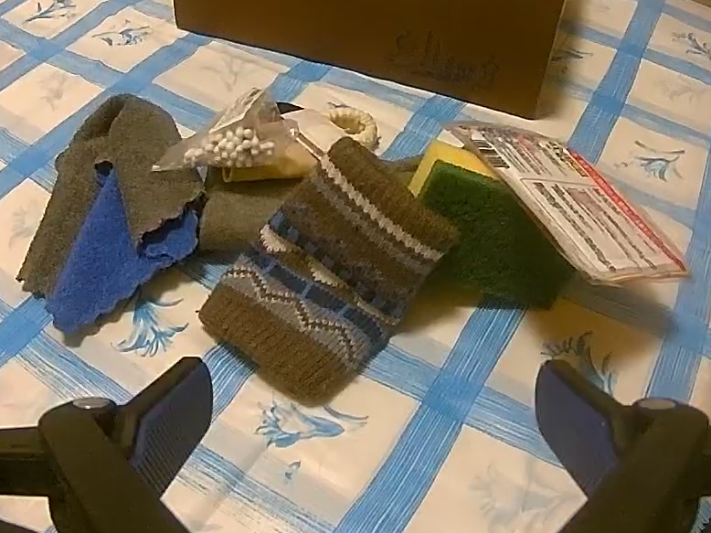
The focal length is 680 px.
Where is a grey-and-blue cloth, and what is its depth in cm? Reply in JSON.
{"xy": [110, 210], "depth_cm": 40.2}
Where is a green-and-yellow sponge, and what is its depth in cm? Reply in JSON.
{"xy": [486, 218], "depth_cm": 37.0}
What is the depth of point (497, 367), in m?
0.381
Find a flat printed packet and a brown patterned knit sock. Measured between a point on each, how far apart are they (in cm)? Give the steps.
Flat printed packet: pixel (578, 198), depth ≈ 38.3 cm
Brown patterned knit sock: pixel (327, 265), depth ≈ 38.7 cm
Offset across the image ≈ 15.0 cm
Depth offset = 38.7 - 38.3 = 0.4 cm
Total distance = √(offset across the image² + depth offset²) = √(15.0² + 0.4²) = 15.0 cm
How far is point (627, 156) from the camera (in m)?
0.527
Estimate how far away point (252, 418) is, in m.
0.347
